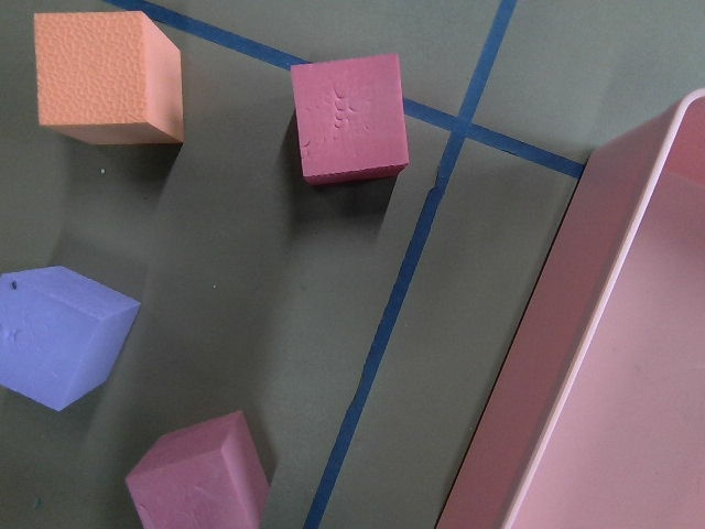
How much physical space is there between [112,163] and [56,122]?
6.2 centimetres

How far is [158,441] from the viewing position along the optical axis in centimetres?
33.9

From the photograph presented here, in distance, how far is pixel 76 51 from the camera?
10.81 inches

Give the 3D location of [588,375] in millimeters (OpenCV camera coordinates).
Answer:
(161, 77, 350)

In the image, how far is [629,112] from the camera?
13.39 inches

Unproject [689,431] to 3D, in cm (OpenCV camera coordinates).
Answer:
(23.3, 11.7, 35.3)

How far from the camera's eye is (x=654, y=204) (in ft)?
1.125

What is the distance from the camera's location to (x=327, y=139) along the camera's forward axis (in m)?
0.282

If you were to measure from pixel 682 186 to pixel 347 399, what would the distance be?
0.268 meters

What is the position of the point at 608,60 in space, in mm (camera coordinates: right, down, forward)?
(169, -135, 338)

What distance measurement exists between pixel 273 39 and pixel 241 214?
0.383 feet

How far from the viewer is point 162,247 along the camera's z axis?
13.46 inches

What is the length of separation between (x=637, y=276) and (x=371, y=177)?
19.3 cm

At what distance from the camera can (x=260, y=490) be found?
333 mm

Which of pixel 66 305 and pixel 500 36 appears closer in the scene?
pixel 66 305

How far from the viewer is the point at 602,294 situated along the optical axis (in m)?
0.248

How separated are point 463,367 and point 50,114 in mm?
294

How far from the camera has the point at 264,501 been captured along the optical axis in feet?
1.097

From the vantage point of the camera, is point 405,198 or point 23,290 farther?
point 405,198

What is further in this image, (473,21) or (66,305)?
(473,21)

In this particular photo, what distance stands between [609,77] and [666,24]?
0.052 meters
